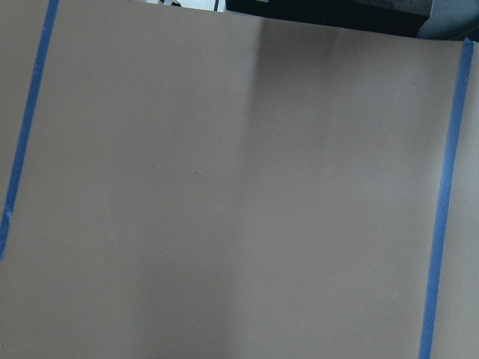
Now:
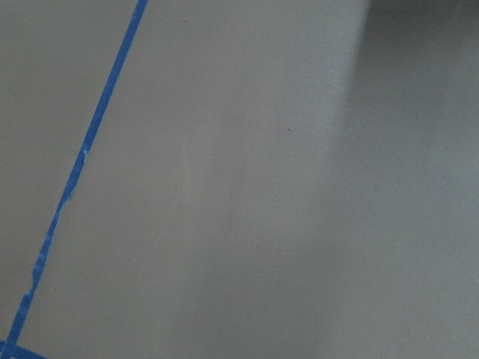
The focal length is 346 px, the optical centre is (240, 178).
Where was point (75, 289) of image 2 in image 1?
[22, 342]
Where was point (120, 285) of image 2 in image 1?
[63, 333]
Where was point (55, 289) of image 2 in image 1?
[3, 345]
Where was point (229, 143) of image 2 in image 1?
[146, 191]
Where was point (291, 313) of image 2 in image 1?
[217, 334]
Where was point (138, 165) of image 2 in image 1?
[62, 221]
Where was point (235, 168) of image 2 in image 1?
[154, 214]
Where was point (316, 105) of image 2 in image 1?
[220, 148]
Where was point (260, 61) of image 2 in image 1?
[165, 109]
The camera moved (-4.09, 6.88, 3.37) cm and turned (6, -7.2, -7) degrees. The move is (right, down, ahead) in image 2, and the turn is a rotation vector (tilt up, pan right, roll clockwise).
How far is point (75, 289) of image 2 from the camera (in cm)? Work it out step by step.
Match in image 1: (22, 342)
Lens distortion: small
Without the rotation = (22, 342) rotated by (-6, 7.2, 7) degrees = (50, 349)
Shift in y = 349 - 289 = 60 px
Pixels from centre = 349 - 178 = 171 px
Depth = (focal length * move down - pixels from centre * move ahead) / shift = (346 * 6.88 - 171 * 3.37) / 60 = (2380.48 - 576.27) / 60 = 1804.21 / 60 = 30.1 cm
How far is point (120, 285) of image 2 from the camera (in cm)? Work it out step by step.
Match in image 1: (63, 333)
Lens distortion: small
Without the rotation = (63, 333) rotated by (-6, 7.2, 7) degrees = (88, 348)
Shift in y = 348 - 285 = 63 px
Pixels from centre = 348 - 178 = 170 px
Depth = (focal length * move down - pixels from centre * move ahead) / shift = (346 * 6.88 - 170 * 3.37) / 63 = (2380.48 - 572.9) / 63 = 1807.58 / 63 = 28.7 cm
